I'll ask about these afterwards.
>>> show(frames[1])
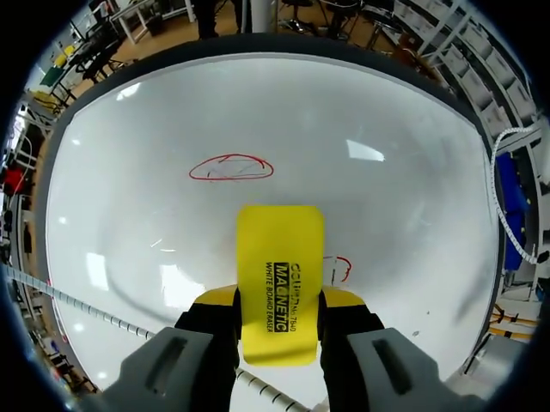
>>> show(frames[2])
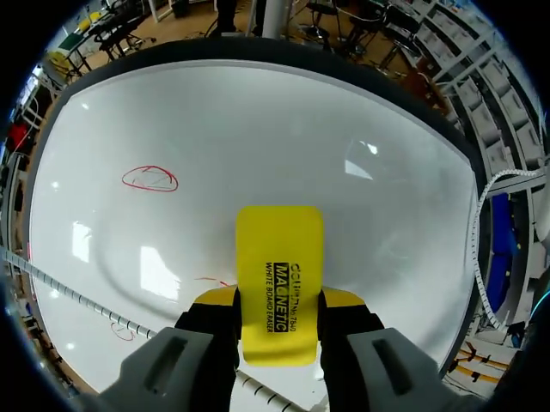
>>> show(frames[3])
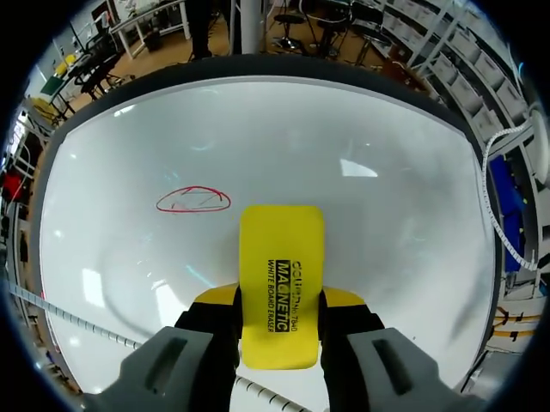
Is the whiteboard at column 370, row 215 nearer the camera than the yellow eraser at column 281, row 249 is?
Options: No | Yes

No

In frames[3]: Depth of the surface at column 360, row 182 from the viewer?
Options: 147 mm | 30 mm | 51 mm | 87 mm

147 mm

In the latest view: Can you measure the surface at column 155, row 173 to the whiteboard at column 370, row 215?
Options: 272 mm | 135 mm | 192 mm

192 mm

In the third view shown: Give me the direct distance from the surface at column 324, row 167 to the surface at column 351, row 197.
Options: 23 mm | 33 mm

33 mm

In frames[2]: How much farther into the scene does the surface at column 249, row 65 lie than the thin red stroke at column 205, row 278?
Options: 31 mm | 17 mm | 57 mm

31 mm

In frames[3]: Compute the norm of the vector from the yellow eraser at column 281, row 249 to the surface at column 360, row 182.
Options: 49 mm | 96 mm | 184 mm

96 mm

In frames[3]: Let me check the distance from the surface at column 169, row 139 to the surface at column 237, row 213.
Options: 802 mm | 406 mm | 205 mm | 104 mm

104 mm

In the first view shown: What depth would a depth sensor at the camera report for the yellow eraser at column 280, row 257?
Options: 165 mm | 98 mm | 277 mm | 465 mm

98 mm

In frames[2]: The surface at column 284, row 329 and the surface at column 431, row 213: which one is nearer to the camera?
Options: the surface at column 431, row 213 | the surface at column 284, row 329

the surface at column 284, row 329

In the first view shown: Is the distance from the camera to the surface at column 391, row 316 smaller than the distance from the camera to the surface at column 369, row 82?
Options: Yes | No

Yes

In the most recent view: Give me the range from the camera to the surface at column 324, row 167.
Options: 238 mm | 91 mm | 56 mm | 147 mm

147 mm

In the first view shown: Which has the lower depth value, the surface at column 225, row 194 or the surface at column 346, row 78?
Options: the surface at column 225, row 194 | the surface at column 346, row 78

the surface at column 225, row 194

